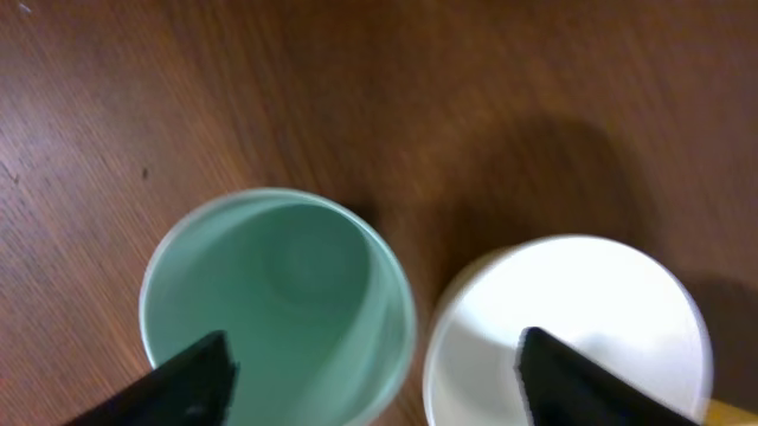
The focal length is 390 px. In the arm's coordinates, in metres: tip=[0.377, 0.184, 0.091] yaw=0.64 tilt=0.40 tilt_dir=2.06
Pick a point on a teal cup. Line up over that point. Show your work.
Teal cup: at (275, 271)
Where the gripper would land: (366, 270)
Offset right in the image ≈ -0.044 m
Offset up in the image ≈ 0.000 m
Image right, in the arm's axes = (cos(yaw), sin(yaw)) = (cos(0.64), sin(0.64)) = (0.802, 0.597)
Image up, in the arm's axes = (-sin(yaw), cos(yaw)) = (-0.597, 0.802)
Move = offset right · image right + offset up · image up = -0.044 · (0.802, 0.597) + 0.000 · (-0.597, 0.802) = (-0.035, -0.026) m
Goal = tip + move = (0.377, 0.184) + (-0.035, -0.026) = (0.342, 0.158) m
Distance to move = √((-0.035)² + (-0.026)²) = 0.044 m
Already lined up (within 0.02 m)? 0.044 ≥ 0.02, so no
